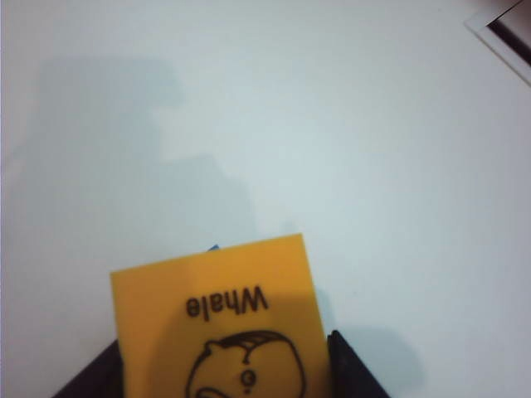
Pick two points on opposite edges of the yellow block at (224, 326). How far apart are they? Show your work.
True size ≈ 4.9 cm
Opposite edges: (119, 341), (320, 314)
Apparent size = sqrt((320 - 119)^2 + (341 - 314)^2) = 203 px
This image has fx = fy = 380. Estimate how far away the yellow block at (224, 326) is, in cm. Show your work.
Depth = focal length * true size / apparent size = 380 * 4.9 / 203 = 9.2 cm
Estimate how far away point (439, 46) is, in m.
0.283
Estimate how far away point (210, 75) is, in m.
0.250
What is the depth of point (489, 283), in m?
0.227
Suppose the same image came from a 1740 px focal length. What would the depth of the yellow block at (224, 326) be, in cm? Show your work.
Depth = focal length * true size / apparent size = 1740 * 4.9 / 203 = 42.0 cm
